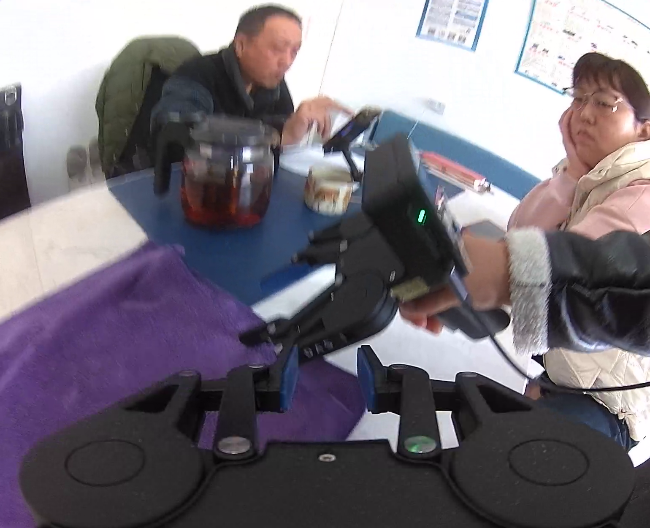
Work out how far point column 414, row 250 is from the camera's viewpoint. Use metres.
0.176 m
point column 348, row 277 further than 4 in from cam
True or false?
true
